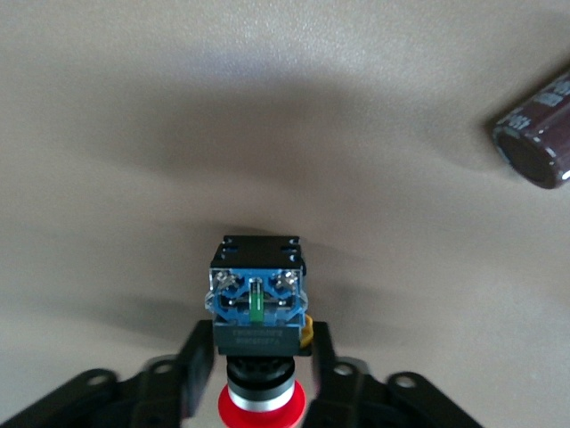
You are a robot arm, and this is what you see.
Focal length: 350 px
What is the depth value of point (109, 136)?
13.0 cm.
In terms of depth, which comes first from the camera: point (542, 220) or point (330, 68)?
Point (330, 68).
What depth does the camera see point (423, 413) at?
9.4 cm.
How far are point (285, 149) and point (109, 136) from each other?
6.7 cm.
Checking: how far is point (215, 143) from my camera right now?
13.1 cm.
I'd like the distance from the camera to point (37, 403).
9.9 cm.
